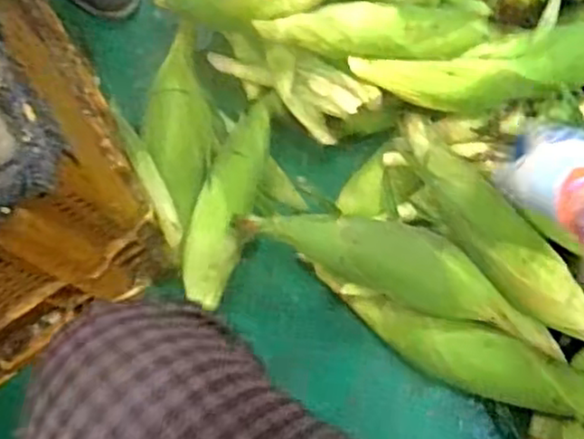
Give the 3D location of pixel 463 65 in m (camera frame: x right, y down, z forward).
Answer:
(0.186, -0.166, 0.719)

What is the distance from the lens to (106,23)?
104.0cm

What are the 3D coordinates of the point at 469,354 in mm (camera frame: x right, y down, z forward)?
(187, 138, 730)

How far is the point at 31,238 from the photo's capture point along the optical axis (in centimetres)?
65.6

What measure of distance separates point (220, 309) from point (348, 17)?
0.37 meters

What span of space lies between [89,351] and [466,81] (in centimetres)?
50.6

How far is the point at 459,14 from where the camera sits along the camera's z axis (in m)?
0.74

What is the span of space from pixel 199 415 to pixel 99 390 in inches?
1.84

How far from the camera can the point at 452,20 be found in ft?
2.44

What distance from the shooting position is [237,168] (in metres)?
0.86

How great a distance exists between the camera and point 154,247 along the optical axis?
84.5cm

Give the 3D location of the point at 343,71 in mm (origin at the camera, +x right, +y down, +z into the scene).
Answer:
(57, -163, 744)

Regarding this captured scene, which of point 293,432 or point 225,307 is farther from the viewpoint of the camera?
point 225,307

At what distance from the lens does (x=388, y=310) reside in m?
0.81

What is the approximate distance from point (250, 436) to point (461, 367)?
1.441 ft

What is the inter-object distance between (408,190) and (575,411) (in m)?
0.29

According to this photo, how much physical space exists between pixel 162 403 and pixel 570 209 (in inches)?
12.86

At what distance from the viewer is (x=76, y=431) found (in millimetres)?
341

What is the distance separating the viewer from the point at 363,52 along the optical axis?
0.75 m
